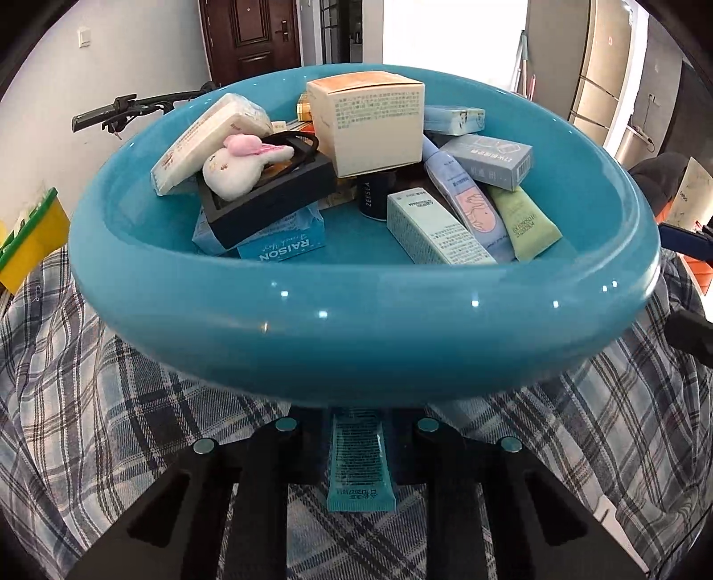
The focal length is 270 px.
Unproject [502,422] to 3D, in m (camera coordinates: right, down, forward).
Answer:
(0.067, 0.055, 0.104)

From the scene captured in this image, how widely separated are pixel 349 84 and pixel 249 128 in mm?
61

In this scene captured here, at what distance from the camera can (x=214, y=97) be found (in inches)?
6.84

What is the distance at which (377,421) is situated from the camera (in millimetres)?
104

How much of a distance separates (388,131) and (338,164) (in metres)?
0.036

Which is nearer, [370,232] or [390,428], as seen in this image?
[390,428]

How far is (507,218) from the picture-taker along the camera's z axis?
0.519 ft

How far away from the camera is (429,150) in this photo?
166 mm

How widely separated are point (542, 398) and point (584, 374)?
43 mm

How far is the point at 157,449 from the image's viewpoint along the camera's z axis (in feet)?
0.289

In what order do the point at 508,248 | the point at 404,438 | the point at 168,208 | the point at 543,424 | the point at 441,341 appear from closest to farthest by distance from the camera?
the point at 441,341
the point at 404,438
the point at 543,424
the point at 168,208
the point at 508,248

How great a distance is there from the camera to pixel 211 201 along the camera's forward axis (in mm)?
118

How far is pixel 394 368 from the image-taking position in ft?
0.112

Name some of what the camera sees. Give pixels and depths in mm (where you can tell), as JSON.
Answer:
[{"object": "plush rabbit", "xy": [236, 167], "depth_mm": 115}, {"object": "green lid", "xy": [30, 226]}, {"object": "teal basin", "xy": [357, 286], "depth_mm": 37}, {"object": "teal tube", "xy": [361, 464]}]

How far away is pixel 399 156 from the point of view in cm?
15.2

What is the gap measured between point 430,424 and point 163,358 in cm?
7.4

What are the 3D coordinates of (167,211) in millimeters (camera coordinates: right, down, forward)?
(-116, -55, 133)

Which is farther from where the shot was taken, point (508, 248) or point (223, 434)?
point (508, 248)
